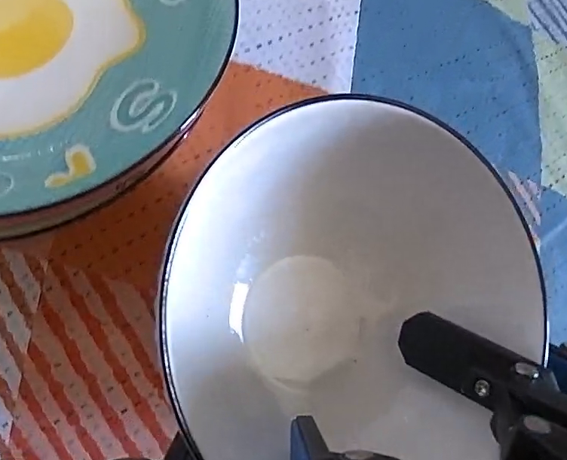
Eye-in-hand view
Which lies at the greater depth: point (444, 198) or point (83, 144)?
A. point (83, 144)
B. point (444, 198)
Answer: A. point (83, 144)
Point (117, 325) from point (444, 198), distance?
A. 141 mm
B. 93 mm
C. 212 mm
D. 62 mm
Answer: A. 141 mm
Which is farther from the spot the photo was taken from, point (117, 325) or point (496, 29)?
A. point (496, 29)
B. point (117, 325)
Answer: A. point (496, 29)
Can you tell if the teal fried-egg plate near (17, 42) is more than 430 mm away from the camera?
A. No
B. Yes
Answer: A. No
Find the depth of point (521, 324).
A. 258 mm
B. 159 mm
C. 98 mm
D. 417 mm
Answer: B. 159 mm
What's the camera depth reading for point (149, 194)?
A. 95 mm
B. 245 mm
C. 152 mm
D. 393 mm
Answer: B. 245 mm
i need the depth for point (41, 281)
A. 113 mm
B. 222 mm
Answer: B. 222 mm
